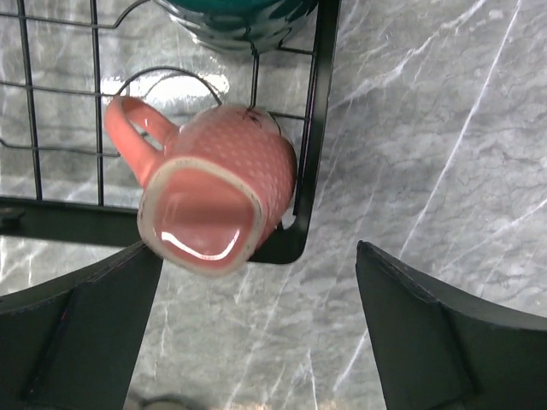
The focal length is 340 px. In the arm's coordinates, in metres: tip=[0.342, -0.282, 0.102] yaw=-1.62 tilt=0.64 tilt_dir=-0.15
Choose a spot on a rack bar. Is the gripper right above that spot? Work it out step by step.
Rack bar: pixel (26, 46)
Where the gripper would land: (255, 201)
Offset right in the picture ≈ -0.140 m
Offset up in the picture ≈ 0.099 m
Picture right, in the arm's axes = (cos(yaw), sin(yaw)) = (cos(-1.62), sin(-1.62)) = (-0.049, -0.999)
Picture up, in the arm's axes = (-sin(yaw), cos(yaw)) = (0.999, -0.049)
Move = offset right × picture right + offset up × picture up = -0.140 × (-0.049, -0.999) + 0.099 × (0.999, -0.049) = (0.106, 0.135) m
Goal = tip + move = (0.342, -0.282) + (0.106, 0.135) = (0.448, -0.147) m
Length of the move = √(0.106² + 0.135²) = 0.172 m
Lined up (within 0.02 m)? 0.172 ≥ 0.02, so no
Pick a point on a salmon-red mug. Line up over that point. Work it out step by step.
Salmon-red mug: pixel (220, 178)
Where the gripper would land: (255, 201)
Offset right in the picture ≈ -0.014 m
Offset up in the picture ≈ 0.035 m
Picture right, in the arm's axes = (cos(yaw), sin(yaw)) = (cos(-1.62), sin(-1.62)) = (-0.049, -0.999)
Picture up, in the arm's axes = (-sin(yaw), cos(yaw)) = (0.999, -0.049)
Move = offset right × picture right + offset up × picture up = -0.014 × (-0.049, -0.999) + 0.035 × (0.999, -0.049) = (0.036, 0.012) m
Goal = tip + move = (0.342, -0.282) + (0.036, 0.012) = (0.378, -0.270) m
Length of the move = √(0.036² + 0.012²) = 0.038 m
Lined up to begin with (within 0.02 m)? 0.038 ≥ 0.02, so no
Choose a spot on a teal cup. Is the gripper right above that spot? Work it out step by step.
Teal cup: pixel (226, 26)
Where the gripper would land: (255, 201)
Offset right in the picture ≈ -0.012 m
Offset up in the picture ≈ 0.088 m
Picture right, in the arm's axes = (cos(yaw), sin(yaw)) = (cos(-1.62), sin(-1.62)) = (-0.049, -0.999)
Picture up, in the arm's axes = (-sin(yaw), cos(yaw)) = (0.999, -0.049)
Move = offset right × picture right + offset up × picture up = -0.012 × (-0.049, -0.999) + 0.088 × (0.999, -0.049) = (0.088, 0.008) m
Goal = tip + move = (0.342, -0.282) + (0.088, 0.008) = (0.430, -0.274) m
Length of the move = √(0.088² + 0.008²) = 0.088 m
Lined up (within 0.02 m)? 0.088 ≥ 0.02, so no
